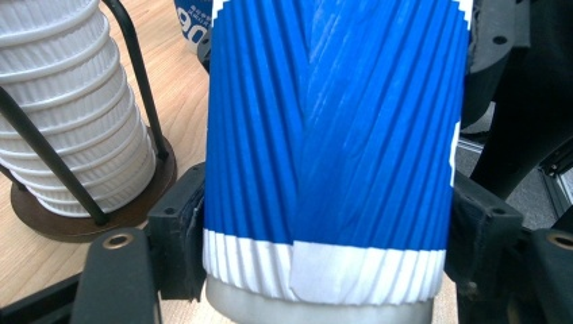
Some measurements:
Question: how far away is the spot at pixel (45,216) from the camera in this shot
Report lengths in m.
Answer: 0.19 m.

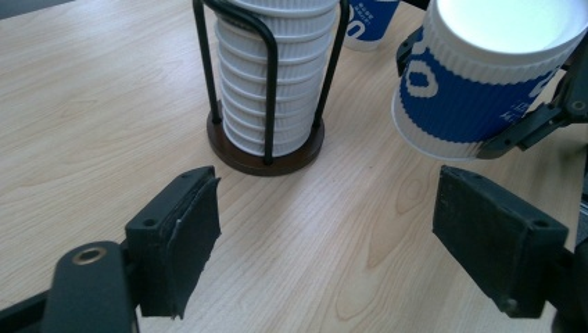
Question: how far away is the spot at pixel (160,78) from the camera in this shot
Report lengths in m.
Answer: 0.31 m.

